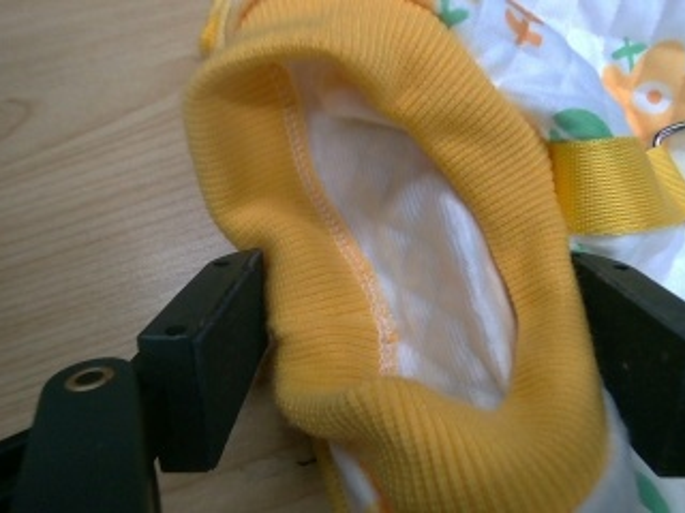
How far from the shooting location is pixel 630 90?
0.383ft

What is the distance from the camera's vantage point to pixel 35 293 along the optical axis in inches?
4.52

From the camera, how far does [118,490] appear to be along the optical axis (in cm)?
4.7

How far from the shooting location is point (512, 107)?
0.292 feet

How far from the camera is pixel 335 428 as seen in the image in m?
0.071

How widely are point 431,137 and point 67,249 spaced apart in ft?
0.305

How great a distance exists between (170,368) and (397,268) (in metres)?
0.052

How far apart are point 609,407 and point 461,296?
0.032m

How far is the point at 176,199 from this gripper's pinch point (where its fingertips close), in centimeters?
6.4

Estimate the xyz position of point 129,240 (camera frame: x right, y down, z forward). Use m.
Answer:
(-0.053, -0.004, 0.120)

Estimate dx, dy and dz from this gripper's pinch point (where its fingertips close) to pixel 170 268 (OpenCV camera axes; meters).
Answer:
(-0.058, -0.005, 0.004)

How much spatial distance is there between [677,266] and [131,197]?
0.449ft

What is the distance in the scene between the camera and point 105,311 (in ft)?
0.371

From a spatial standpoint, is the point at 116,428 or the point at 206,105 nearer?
the point at 116,428

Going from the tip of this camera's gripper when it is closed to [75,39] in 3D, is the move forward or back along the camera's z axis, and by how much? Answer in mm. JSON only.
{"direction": "forward", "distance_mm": 31}

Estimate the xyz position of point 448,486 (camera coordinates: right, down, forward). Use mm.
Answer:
(15, 31, 62)

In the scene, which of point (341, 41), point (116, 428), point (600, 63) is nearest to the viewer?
point (116, 428)

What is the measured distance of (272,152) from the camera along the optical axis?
0.098 metres

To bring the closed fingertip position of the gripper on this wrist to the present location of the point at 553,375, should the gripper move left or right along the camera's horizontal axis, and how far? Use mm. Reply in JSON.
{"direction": "right", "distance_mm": 18}

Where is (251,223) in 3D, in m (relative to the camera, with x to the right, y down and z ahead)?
(-0.017, -0.006, 0.090)

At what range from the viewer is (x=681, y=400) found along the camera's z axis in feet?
0.203

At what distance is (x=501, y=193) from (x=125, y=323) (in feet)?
0.294

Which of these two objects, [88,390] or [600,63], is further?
[600,63]

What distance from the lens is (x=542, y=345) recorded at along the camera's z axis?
0.248 feet

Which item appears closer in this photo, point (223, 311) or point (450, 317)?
point (223, 311)

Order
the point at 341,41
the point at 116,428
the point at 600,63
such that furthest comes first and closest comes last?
the point at 600,63 > the point at 341,41 > the point at 116,428
